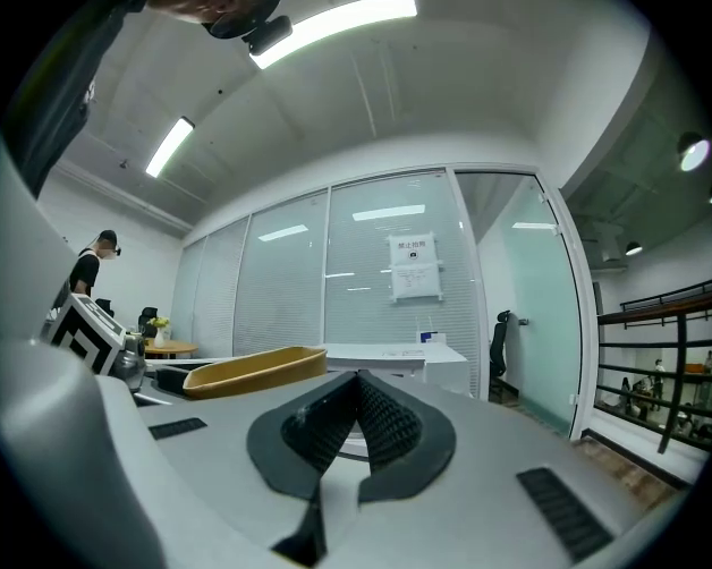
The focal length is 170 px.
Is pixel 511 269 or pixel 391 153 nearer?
pixel 511 269

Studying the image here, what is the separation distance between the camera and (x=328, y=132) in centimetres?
179.8

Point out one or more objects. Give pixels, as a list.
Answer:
- container (253,371)

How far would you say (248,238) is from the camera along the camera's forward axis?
177.7 centimetres

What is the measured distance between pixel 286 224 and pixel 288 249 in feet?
0.994

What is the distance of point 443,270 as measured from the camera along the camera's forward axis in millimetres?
1075

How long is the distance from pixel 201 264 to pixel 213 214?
86.6cm

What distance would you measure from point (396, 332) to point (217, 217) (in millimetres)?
3026

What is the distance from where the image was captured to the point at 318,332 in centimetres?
125.7

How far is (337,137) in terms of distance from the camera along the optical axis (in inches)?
67.91

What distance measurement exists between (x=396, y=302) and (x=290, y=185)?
1.744 metres

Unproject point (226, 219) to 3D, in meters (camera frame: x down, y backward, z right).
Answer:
(-0.948, -2.060, -1.874)

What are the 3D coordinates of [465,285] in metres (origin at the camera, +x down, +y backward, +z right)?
(0.002, -1.013, 0.716)

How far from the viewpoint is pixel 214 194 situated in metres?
2.418

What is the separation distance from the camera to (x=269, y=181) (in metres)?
1.919

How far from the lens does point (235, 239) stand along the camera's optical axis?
6.131 ft

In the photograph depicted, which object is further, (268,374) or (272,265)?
(272,265)

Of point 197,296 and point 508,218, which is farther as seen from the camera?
point 197,296
